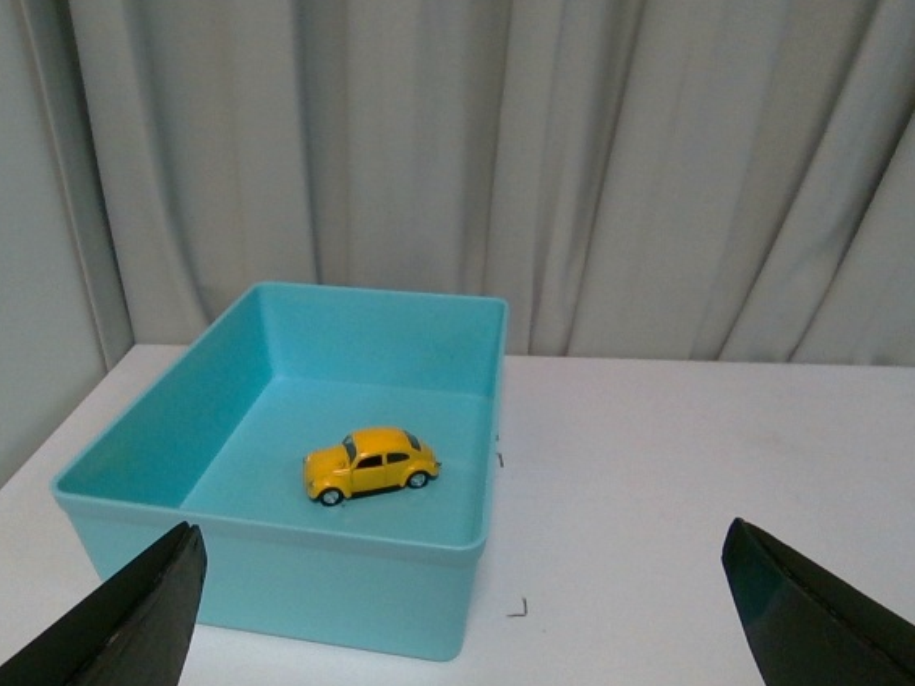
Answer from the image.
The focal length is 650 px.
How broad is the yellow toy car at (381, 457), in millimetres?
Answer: Roughly 47mm.
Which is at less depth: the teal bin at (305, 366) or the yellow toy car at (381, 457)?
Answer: The yellow toy car.
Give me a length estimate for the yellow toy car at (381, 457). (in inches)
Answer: I make the yellow toy car at (381, 457) about 3.9in.
